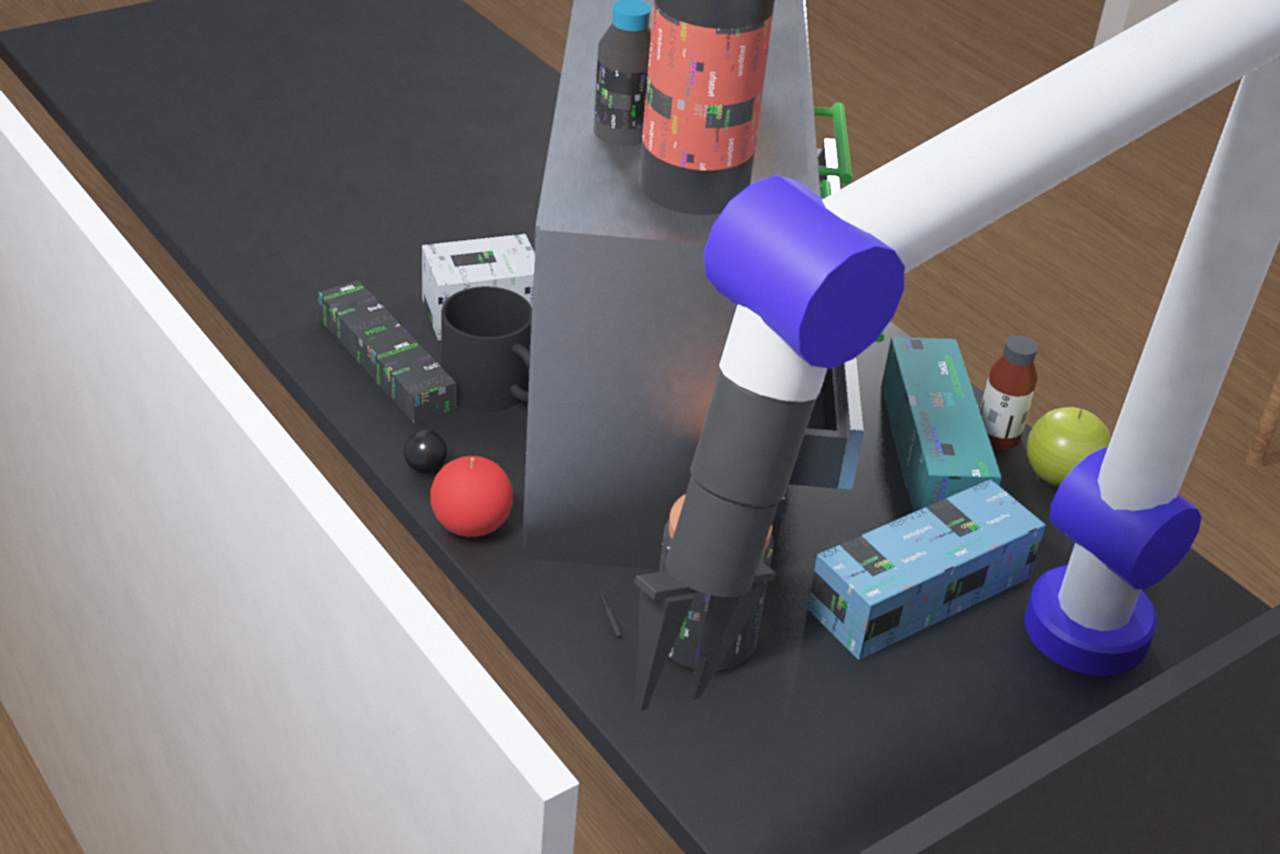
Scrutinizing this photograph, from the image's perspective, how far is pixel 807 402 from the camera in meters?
1.007

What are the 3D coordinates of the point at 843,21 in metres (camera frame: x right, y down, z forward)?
(0.497, -0.990, 4.127)

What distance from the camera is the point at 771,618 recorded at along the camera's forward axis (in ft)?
4.745

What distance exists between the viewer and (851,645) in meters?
1.417

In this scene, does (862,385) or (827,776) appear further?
(862,385)

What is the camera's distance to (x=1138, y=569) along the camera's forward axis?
1.339m

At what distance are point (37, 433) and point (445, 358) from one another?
37.6 cm

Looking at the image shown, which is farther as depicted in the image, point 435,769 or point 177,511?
point 177,511

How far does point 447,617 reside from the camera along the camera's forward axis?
8.056ft

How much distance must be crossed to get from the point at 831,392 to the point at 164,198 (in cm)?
84.6

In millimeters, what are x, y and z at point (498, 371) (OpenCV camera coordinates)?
(-135, -53, 1610)

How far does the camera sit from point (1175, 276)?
1.238 metres

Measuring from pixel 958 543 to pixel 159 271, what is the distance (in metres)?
2.039

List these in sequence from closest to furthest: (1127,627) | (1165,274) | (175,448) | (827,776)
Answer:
(175,448) < (827,776) < (1127,627) < (1165,274)

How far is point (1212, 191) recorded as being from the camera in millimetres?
1188

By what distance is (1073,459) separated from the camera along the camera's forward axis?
156.5 centimetres

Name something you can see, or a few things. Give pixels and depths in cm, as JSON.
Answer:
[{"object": "bottle", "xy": [1010, 393], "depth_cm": 160.9}]

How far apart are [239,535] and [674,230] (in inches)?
16.03
